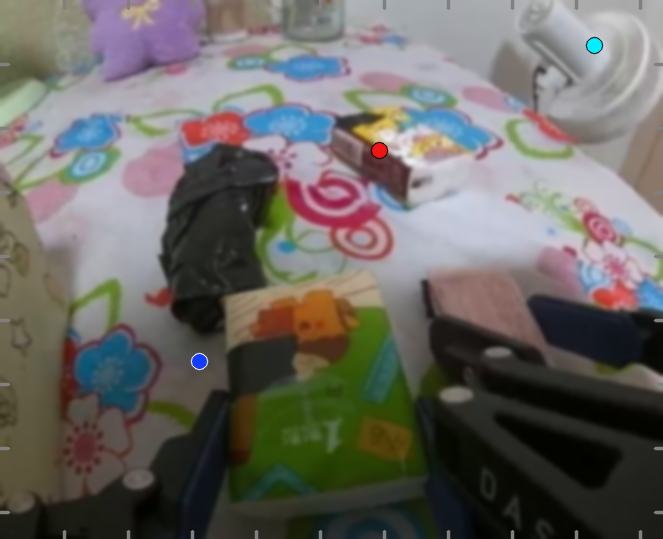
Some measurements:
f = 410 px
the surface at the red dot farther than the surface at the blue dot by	6.5 cm
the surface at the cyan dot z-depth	52.4 cm
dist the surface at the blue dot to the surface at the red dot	14.0 cm
